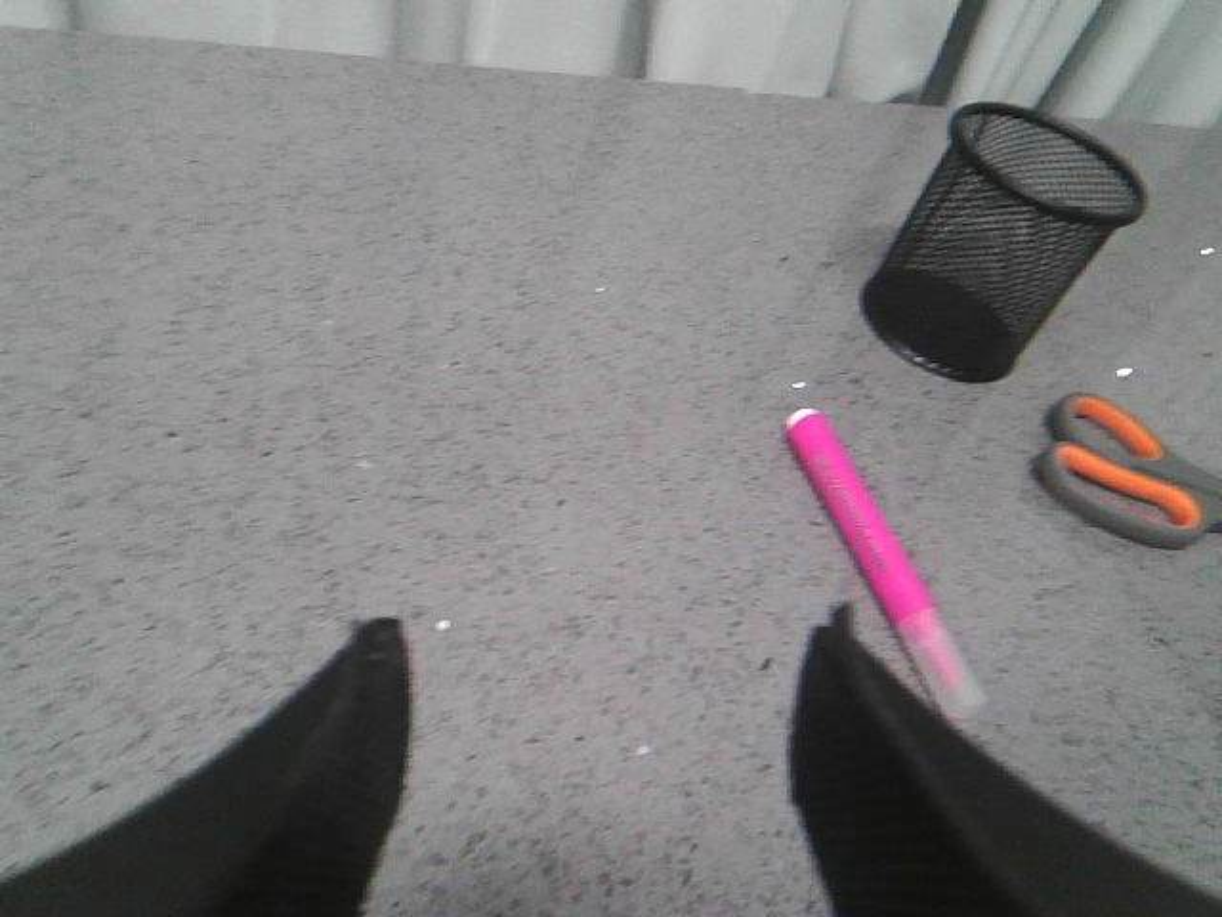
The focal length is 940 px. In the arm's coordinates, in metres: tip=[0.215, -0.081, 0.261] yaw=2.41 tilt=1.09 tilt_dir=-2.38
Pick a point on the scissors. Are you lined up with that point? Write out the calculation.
Scissors: pixel (1138, 469)
Where the gripper would land if it went straight down: below the image
Offset right in the image ≈ 0.266 m
Offset up in the image ≈ 0.210 m
Image right, in the arm's axes = (cos(yaw), sin(yaw)) = (cos(2.41), sin(2.41)) = (-0.744, 0.668)
Image up, in the arm's axes = (-sin(yaw), cos(yaw)) = (-0.668, -0.744)
Move = offset right × image right + offset up × image up = 0.266 × (-0.744, 0.668) + 0.210 × (-0.668, -0.744) = (-0.338, 0.021) m
Target = tip + move = (0.215, -0.081) + (-0.338, 0.021) = (-0.123, -0.060) m
Distance to move = √((-0.338)² + 0.021²) = 0.339 m
Lined up (within 0.02 m)? 0.339 ≥ 0.02, so no
